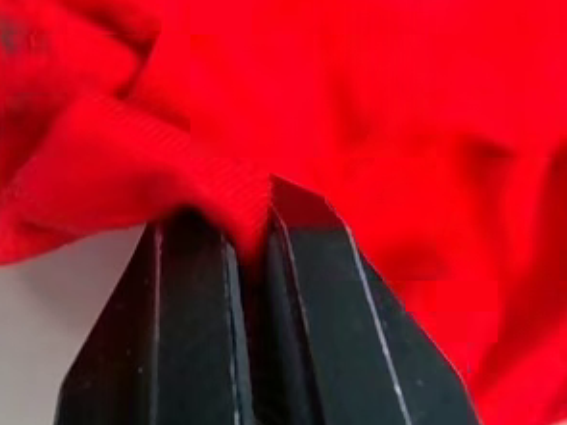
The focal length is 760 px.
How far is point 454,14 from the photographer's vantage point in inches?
5.21

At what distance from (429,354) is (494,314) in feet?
0.208

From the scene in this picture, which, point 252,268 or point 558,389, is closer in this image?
point 252,268

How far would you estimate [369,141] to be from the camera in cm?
12.3

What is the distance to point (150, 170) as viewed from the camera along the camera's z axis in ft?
0.257

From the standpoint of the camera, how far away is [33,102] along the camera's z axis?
0.312 feet

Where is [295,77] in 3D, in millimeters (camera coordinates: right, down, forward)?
(2, -21, 119)

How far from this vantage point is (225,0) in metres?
0.115

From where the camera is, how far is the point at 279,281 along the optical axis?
0.235ft

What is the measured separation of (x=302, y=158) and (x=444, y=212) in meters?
0.027

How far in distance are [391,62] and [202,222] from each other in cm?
6.0

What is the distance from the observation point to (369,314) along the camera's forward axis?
7.0 cm

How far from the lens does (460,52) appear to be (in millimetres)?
131

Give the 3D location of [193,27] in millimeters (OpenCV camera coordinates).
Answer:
(-13, -27, 110)

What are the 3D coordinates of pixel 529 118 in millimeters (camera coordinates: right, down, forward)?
(42, -17, 135)

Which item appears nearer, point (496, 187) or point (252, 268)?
point (252, 268)

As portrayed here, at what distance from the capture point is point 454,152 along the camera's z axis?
0.130 metres

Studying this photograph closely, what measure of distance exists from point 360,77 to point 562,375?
0.188ft
